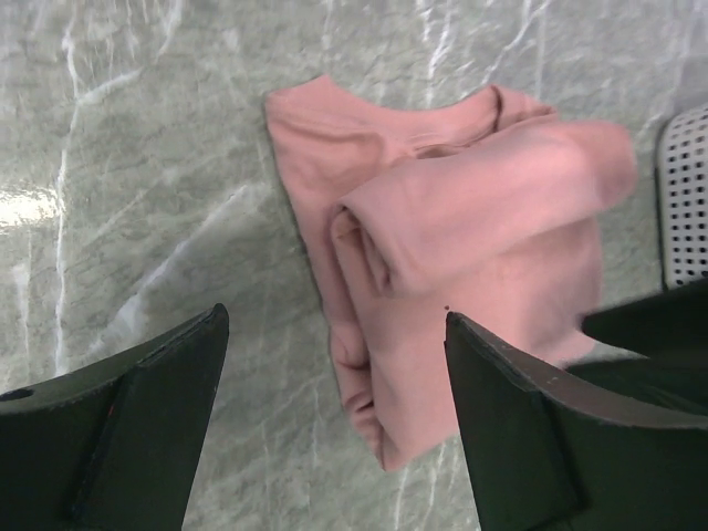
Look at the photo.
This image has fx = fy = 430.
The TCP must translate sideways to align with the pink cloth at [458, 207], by 5.6 centimeters right.
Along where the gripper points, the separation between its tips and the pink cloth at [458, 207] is 7.4 centimeters.
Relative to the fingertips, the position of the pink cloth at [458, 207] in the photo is higher.
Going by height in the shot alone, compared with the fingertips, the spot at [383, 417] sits lower.
